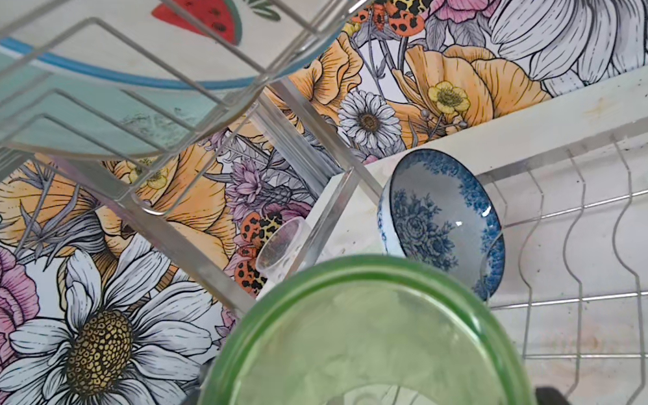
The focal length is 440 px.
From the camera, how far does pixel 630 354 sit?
0.881 feet

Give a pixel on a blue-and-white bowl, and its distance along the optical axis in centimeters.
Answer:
(437, 217), 38.0 centimeters

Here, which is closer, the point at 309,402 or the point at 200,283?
the point at 309,402

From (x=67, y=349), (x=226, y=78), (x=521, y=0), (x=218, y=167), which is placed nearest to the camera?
(x=226, y=78)

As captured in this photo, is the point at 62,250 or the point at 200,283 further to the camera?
the point at 62,250

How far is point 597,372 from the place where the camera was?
11.04 inches

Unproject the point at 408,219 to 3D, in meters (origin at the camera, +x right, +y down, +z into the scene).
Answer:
(0.073, 0.013, 0.370)

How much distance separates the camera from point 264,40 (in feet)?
0.61

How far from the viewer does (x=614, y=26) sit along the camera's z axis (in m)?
0.45

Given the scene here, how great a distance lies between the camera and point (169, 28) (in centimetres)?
16.8

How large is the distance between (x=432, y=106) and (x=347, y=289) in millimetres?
619

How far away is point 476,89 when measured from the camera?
1.979 feet

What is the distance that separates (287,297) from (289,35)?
12.8 cm

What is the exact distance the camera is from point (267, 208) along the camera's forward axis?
86.4 cm

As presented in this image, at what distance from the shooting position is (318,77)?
75.7 cm

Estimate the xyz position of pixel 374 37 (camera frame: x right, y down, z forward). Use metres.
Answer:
(0.078, -0.230, 0.632)

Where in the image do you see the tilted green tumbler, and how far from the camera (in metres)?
(365, 393), 0.083 metres

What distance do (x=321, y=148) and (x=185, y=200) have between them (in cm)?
28.2

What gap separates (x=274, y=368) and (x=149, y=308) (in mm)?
691
